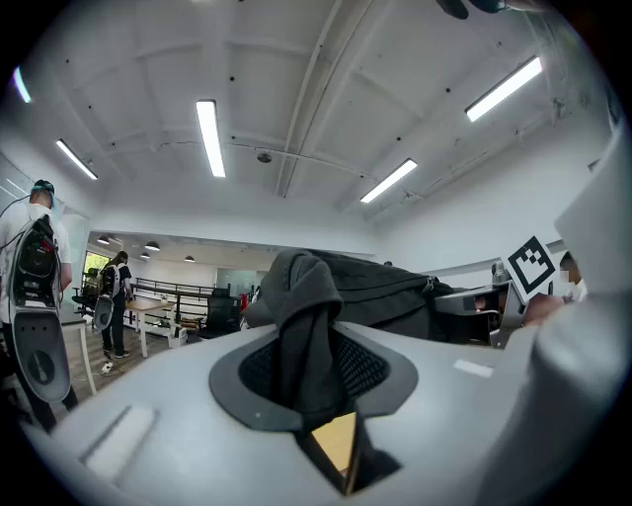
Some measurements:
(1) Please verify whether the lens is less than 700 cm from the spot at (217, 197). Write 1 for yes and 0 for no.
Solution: 1
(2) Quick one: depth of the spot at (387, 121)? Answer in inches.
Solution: 69.3 in.
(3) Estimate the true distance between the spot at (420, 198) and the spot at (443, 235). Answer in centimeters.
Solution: 112.0 cm.
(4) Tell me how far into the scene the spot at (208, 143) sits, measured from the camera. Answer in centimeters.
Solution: 136.3 cm.
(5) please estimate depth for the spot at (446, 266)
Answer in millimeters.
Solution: 2517 mm.
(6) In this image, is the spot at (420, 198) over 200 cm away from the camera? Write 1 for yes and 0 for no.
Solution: 1
